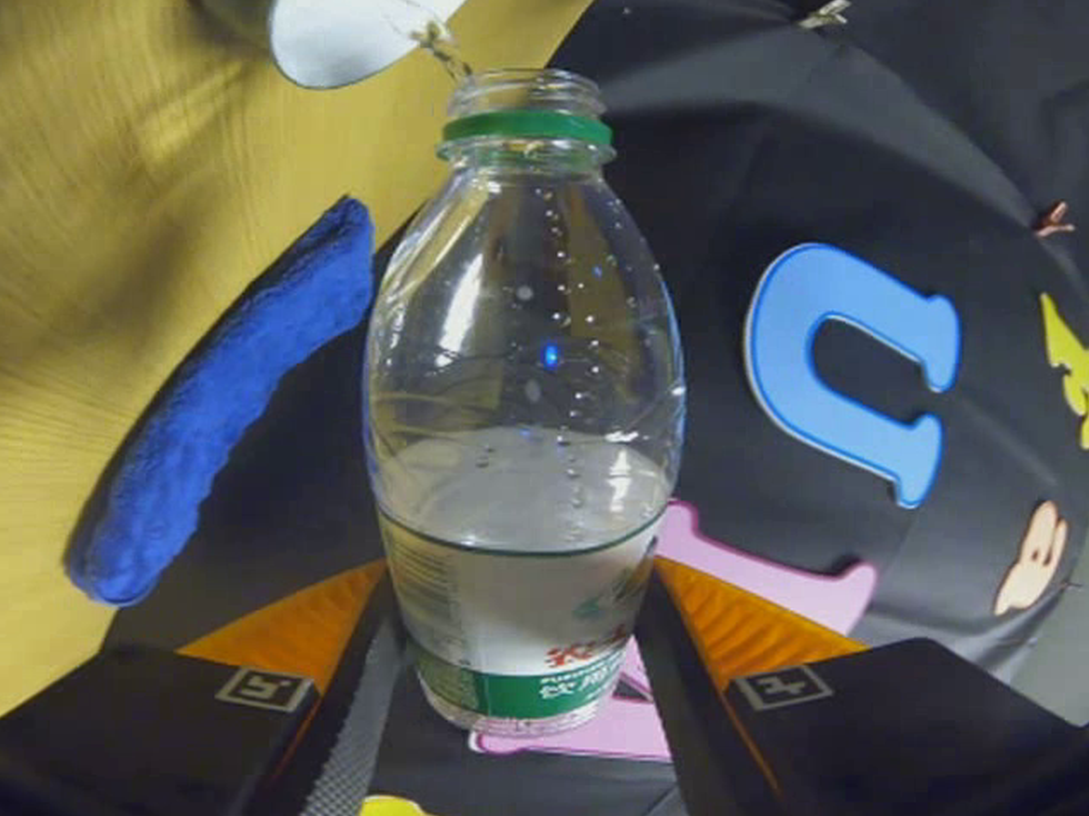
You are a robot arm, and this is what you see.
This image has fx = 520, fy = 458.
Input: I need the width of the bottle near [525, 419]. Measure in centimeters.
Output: 6.3 cm
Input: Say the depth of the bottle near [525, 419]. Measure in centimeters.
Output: 8.9 cm
